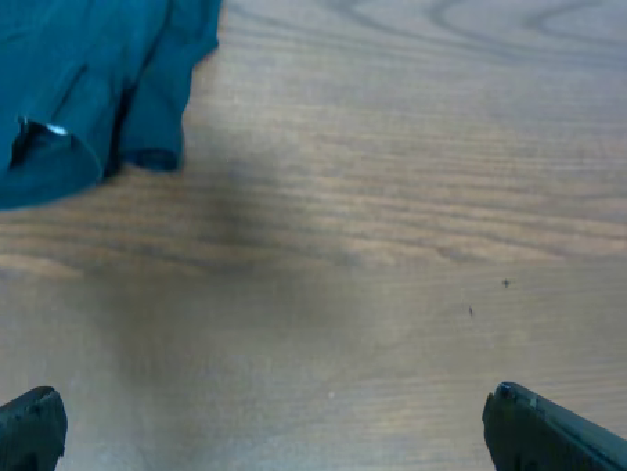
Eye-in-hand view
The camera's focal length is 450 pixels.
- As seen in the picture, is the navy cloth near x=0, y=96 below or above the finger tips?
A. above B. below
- A. above
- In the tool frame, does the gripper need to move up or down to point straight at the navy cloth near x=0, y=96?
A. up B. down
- A. up
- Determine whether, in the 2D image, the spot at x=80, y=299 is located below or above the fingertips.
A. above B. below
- A. above
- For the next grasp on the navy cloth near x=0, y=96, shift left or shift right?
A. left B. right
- A. left
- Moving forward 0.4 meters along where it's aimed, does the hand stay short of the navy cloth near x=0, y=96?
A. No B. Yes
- A. No
